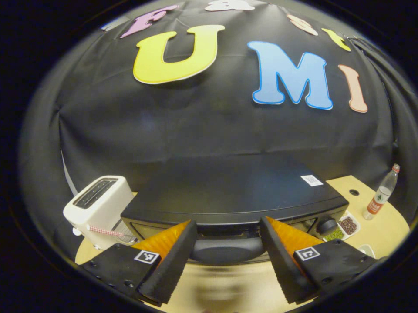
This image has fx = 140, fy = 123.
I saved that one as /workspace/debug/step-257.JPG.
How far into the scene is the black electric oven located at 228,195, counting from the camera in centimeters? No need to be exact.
19 centimetres
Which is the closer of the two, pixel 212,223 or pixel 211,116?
pixel 212,223
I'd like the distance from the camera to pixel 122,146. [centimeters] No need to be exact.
45 centimetres
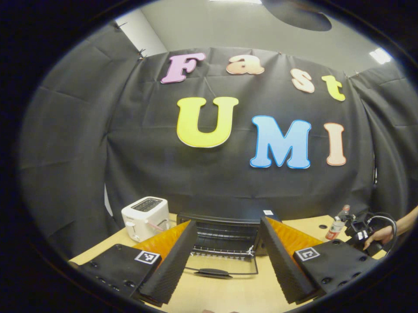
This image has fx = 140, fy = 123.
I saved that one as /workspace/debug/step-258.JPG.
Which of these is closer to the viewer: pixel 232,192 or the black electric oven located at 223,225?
the black electric oven located at 223,225
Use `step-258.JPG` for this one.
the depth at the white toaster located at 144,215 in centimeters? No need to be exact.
42 centimetres
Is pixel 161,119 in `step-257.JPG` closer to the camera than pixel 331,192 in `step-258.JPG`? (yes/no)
yes
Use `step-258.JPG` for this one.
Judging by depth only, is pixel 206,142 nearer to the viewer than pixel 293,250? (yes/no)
no
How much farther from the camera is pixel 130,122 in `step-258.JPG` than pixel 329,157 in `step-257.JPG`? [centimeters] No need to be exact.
34 centimetres
